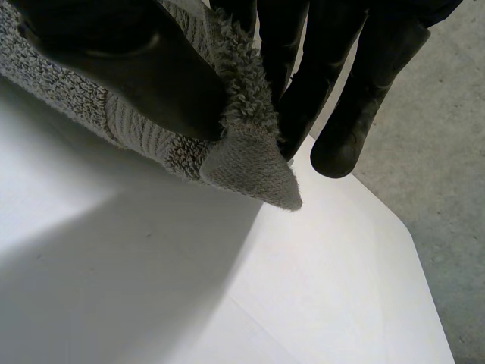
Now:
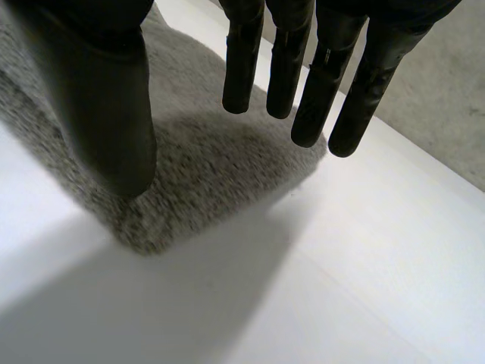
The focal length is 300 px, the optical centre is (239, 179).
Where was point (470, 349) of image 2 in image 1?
[302, 316]
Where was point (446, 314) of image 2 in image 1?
[292, 288]
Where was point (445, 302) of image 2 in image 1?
[294, 279]
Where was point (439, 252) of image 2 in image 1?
[305, 238]
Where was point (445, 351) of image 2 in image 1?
[278, 317]
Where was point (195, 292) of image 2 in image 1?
[17, 260]
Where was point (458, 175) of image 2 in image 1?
[352, 175]
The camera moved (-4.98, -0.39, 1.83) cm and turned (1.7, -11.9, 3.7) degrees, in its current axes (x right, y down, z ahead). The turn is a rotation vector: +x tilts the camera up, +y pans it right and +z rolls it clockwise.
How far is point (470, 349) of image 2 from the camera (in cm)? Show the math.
Same point in image 1: (302, 316)
Lens distortion: small
Corrected for the turn = (302, 316) rotated by (-1.7, 11.9, -3.7) degrees = (383, 331)
Shift in x = 383 - 470 = -87 px
Pixels from centre = 383 - 239 = 144 px
Depth = (focal length · move right - pixels from centre · move ahead) / shift = (300 · (-4.98) - 144 · 1.83) / (-87) = (-1494 - 263.52) / (-87) = -1757.52 / (-87) = 20.2 cm
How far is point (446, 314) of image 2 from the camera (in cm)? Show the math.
Same point in image 1: (292, 288)
Lens distortion: small
Corrected for the turn = (292, 288) rotated by (-1.7, 11.9, -3.7) degrees = (369, 300)
Shift in x = 369 - 446 = -77 px
Pixels from centre = 369 - 239 = 130 px
Depth = (focal length · move right - pixels from centre · move ahead) / shift = (300 · (-4.98) - 130 · 1.83) / (-77) = (-1494 - 237.9) / (-77) = -1731.9 / (-77) = 22.5 cm
